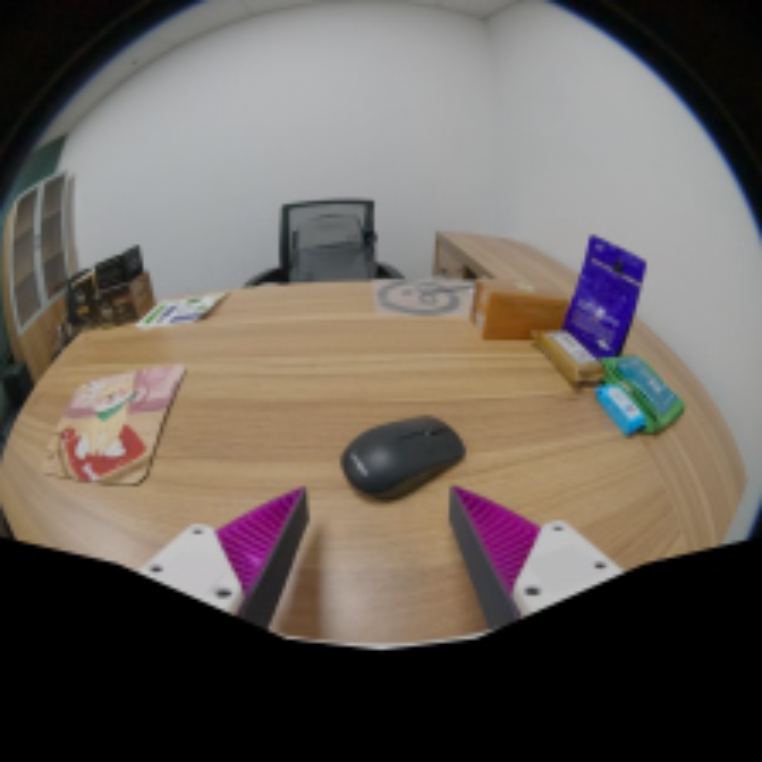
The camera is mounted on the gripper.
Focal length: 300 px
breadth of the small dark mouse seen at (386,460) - 2.3 inches
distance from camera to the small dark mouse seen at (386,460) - 8.5 inches
